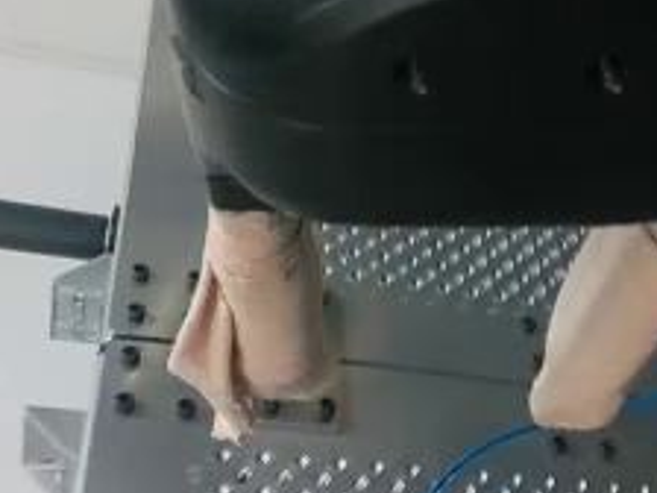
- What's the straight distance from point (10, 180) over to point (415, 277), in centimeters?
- 39.2 centimeters.
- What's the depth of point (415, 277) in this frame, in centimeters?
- 57.3 centimeters.
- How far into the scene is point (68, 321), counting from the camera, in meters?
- 0.529 meters.
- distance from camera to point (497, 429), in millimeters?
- 497 millimeters.
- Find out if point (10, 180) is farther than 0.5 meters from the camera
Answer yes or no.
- Yes.
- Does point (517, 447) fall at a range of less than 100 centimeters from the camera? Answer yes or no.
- Yes.
